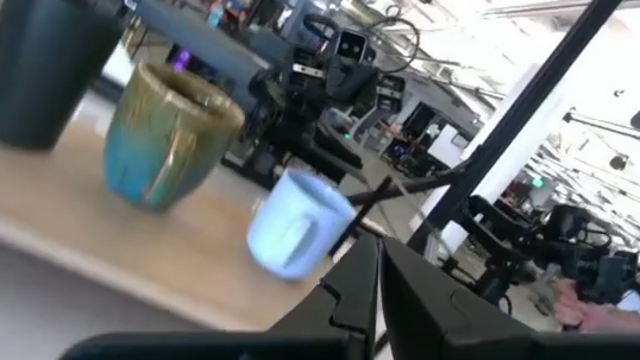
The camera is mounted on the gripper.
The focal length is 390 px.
Tell which is farther away: the point at column 89, row 42 or the point at column 41, row 330. Tell me briefly.
The point at column 89, row 42, by depth.
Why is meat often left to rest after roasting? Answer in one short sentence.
Resting helps the meat keep more of its juices when it is cut.
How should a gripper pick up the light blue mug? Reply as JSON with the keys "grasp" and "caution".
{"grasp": "close gently on the handle or across the body", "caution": "keep it upright and avoid knocking it, as it could break"}
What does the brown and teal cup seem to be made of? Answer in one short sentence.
It seems to be made of glazed ceramic.
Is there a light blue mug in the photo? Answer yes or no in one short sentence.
Yes, there is a light blue mug in the photo.
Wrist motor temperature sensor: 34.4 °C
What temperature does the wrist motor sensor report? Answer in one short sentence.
The wrist motor sensor reports 34.4 °C.
Which one is less deep in the scene, the brown mug at column 169, row 134 or the point at column 409, row 2? Tell me briefly.
Going with the brown mug at column 169, row 134.
From the cup at column 42, row 39, how far is the brown mug at column 169, row 134? Report lengths in cm. Tell me briefly.
roughly 10.5 cm
